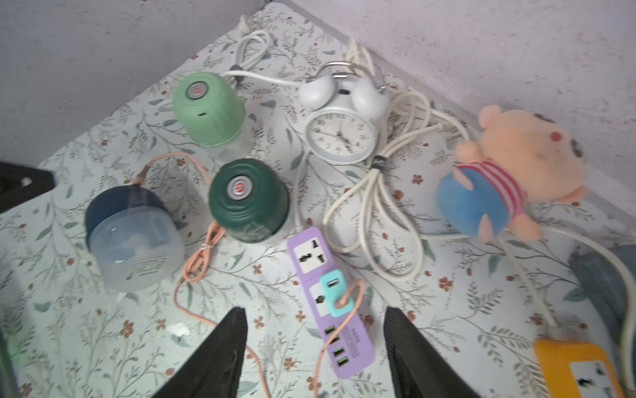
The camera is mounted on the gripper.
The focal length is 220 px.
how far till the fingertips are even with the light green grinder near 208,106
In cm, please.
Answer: Approx. 23.8 cm.
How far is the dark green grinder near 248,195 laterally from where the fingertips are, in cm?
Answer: Left by 7.2 cm.
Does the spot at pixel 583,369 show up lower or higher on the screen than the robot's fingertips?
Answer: Lower.
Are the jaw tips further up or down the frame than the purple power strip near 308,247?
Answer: Down.
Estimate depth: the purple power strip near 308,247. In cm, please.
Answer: Approx. 29.0 cm.
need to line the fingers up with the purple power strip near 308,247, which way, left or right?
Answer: Left.
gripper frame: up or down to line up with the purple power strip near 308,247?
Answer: Down.
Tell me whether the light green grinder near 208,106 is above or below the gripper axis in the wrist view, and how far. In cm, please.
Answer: Up by 5.5 cm.
